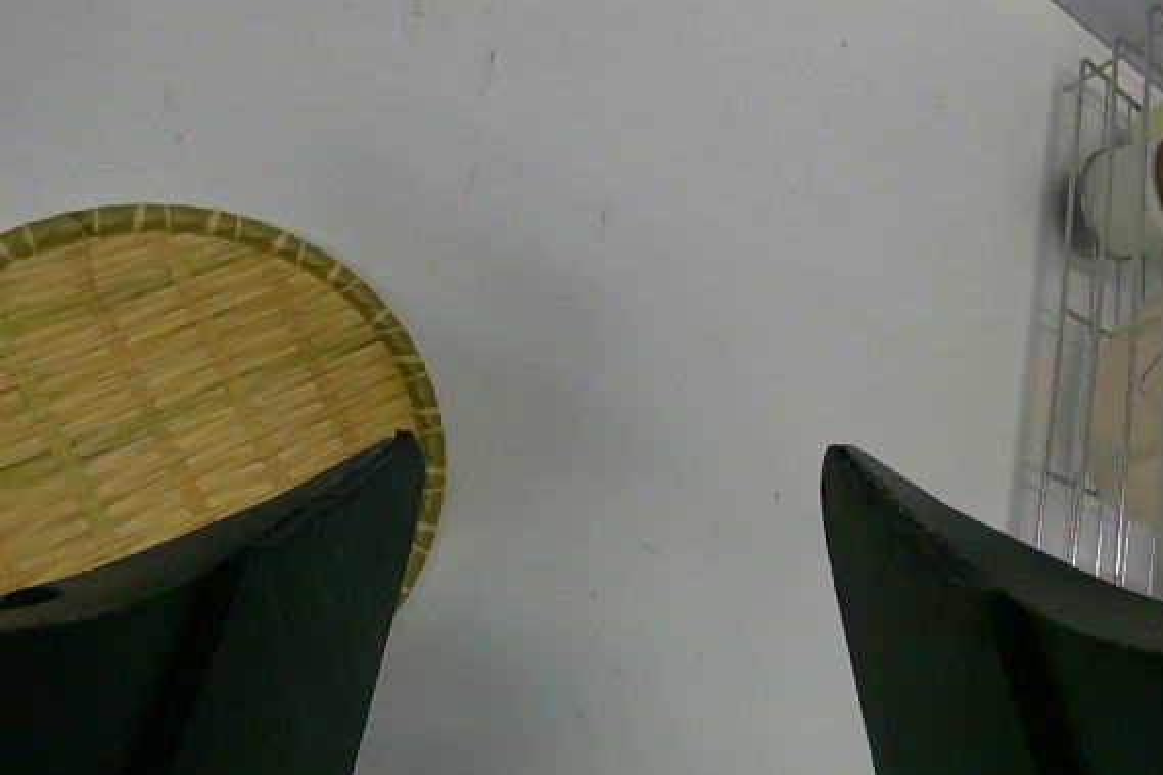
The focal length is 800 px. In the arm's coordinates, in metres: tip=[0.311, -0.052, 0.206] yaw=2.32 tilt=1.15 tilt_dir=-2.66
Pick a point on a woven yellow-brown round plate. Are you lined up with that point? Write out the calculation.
Woven yellow-brown round plate: pixel (197, 358)
Going straight down, the gripper lands at: (385, 488)
Error right in the image ≈ -0.070 m
Error up in the image ≈ 0.042 m
Image right, in the arm's axes = (cos(yaw), sin(yaw)) = (cos(2.32), sin(2.32)) = (-0.681, 0.732)
Image up, in the arm's axes = (-sin(yaw), cos(yaw)) = (-0.732, -0.681)
Move = error right × image right + error up × image up = -0.070 × (-0.681, 0.732) + 0.042 × (-0.732, -0.681) = (0.017, -0.080) m
New position = tip + move = (0.311, -0.052) + (0.017, -0.080) = (0.328, -0.132) m
Length of the move = √(0.017² + (-0.080)²) = 0.082 m
Lined up (within 0.02 m)? 0.082 ≥ 0.02, so no
